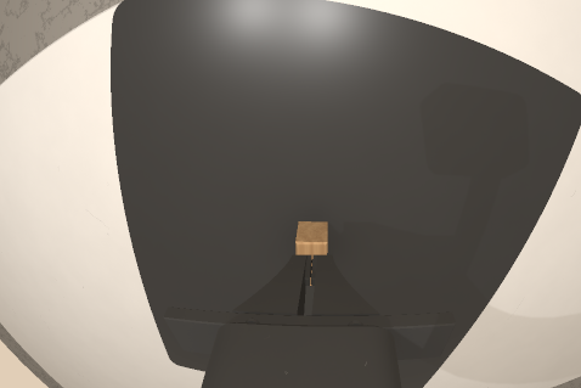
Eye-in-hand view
What distance is the block at x=311, y=239 from the robot's fingertips? Distance from the fingertips to the block at x=311, y=239: 6.4 cm.
Report fingertip-to-spot at x=9, y=196 range. Measured from the fingertips, the spot at x=9, y=196 is 36.0 cm away.
How far must the end effector move forward until its tips are level with the spot at x=159, y=58? Along where the gripper points, the separation between its tips and the spot at x=159, y=58 is 8.0 cm.
